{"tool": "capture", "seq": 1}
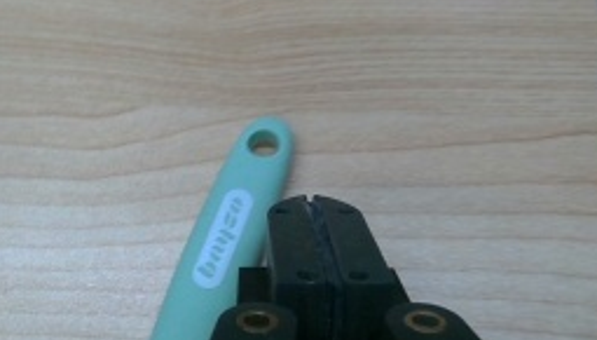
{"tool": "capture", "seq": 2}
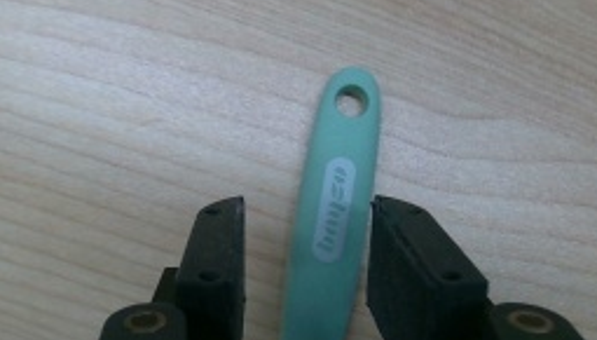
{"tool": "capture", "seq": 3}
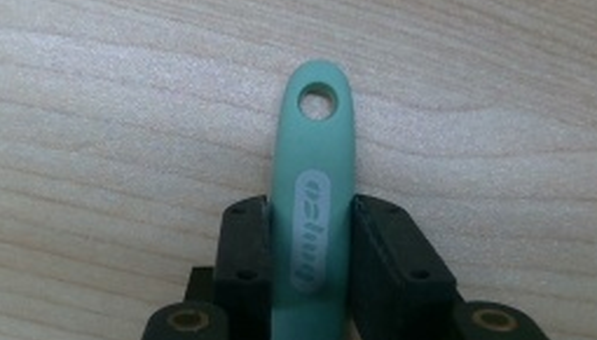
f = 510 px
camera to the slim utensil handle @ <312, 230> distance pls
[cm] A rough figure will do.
around 9 cm
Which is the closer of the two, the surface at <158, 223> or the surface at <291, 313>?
the surface at <291, 313>
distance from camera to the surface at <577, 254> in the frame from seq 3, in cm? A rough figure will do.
around 11 cm
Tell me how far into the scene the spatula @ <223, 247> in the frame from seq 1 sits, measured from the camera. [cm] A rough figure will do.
around 10 cm
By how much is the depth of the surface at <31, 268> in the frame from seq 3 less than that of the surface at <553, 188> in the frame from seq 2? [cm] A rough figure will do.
2 cm
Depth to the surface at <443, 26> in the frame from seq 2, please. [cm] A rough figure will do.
around 13 cm
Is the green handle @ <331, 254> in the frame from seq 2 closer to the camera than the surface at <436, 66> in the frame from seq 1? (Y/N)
Y
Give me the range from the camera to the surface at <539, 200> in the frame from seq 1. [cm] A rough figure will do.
around 13 cm
